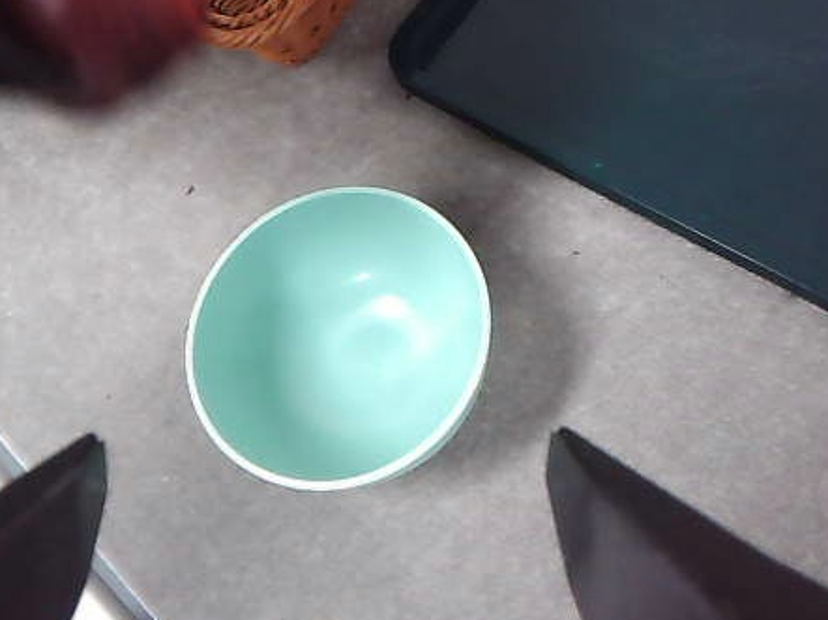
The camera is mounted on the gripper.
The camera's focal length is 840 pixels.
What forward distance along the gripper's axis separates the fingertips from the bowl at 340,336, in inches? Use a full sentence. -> The along-axis distance from the fingertips to the bowl at 340,336 works out to 9.0 in.
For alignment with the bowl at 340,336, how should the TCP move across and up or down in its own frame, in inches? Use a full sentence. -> To line the gripper up with the bowl at 340,336 in its own frame, it should move 0.2 in right and 3.8 in down.
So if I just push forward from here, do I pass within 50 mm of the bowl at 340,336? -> No
